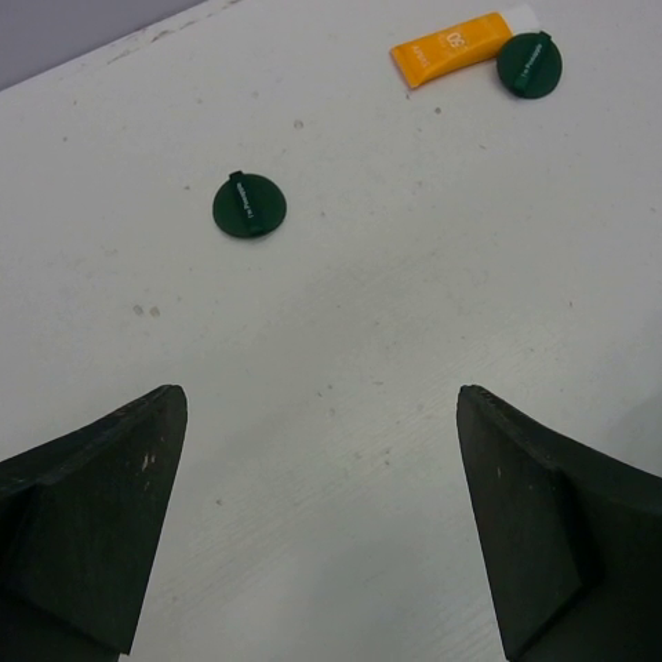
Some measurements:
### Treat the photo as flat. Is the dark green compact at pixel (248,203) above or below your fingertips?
above

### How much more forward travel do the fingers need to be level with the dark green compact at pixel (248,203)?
9.0 inches

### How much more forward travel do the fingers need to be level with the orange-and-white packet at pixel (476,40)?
14.2 inches

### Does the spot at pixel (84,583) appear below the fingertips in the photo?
yes

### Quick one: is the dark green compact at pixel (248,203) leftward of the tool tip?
yes

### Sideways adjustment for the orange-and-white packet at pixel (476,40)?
right: 4.4 inches

